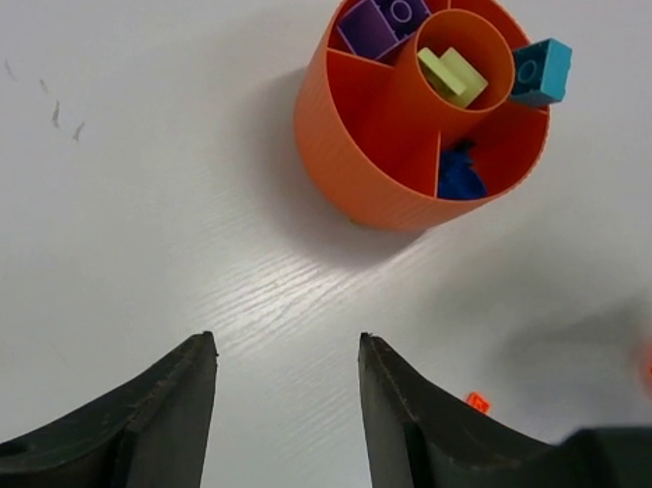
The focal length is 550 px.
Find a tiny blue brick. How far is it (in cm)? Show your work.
Pixel: (542, 62)
Endpoints: (537, 107), (543, 41)
Apparent size = √((543 − 537)² + (107 − 41)²) = 66 px
Real size ≈ 3.6 cm
Depth = focal length × real size / apparent size = 550 × 3.6 / 66 = 30.0 cm
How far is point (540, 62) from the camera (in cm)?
31.4
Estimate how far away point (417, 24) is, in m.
0.323
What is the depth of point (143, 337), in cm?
33.9
